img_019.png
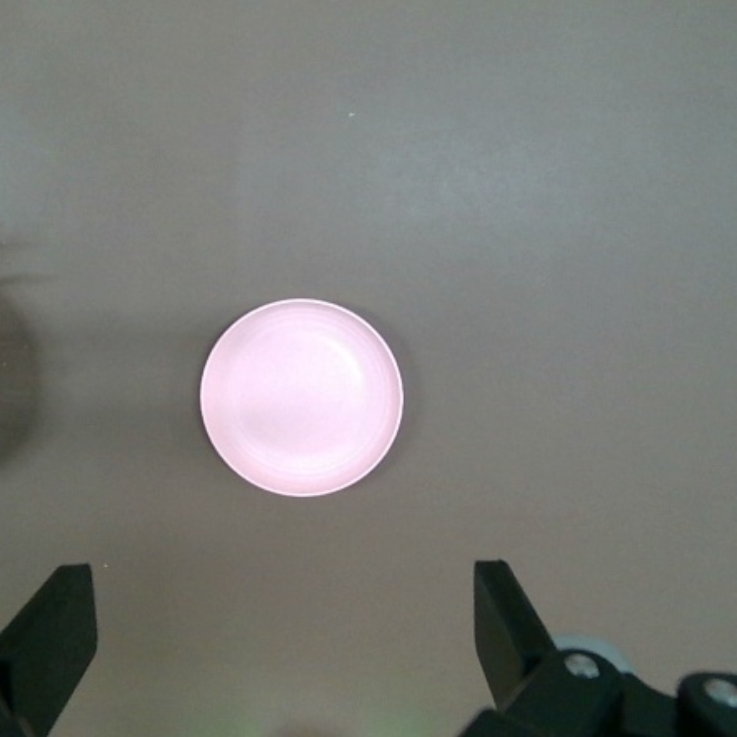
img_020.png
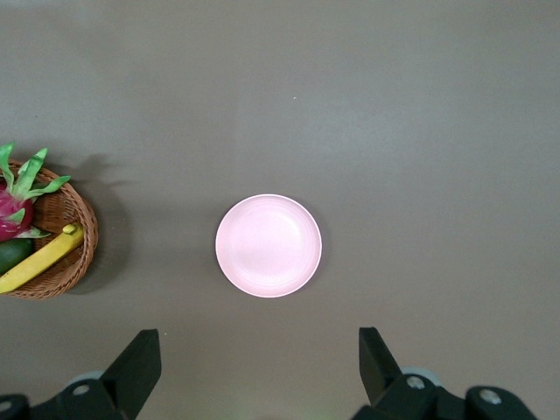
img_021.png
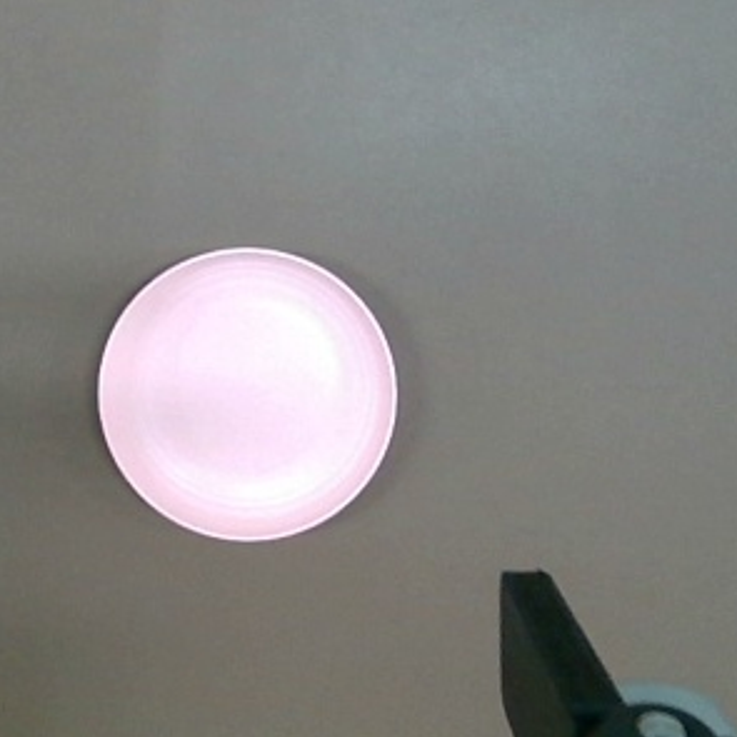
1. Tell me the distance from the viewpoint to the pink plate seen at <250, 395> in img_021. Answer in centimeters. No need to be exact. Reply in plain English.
Close to 65 cm.
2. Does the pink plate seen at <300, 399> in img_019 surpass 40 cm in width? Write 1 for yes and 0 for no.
0
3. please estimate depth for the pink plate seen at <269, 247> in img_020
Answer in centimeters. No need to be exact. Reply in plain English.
The pink plate seen at <269, 247> in img_020 sits about 64 cm away.
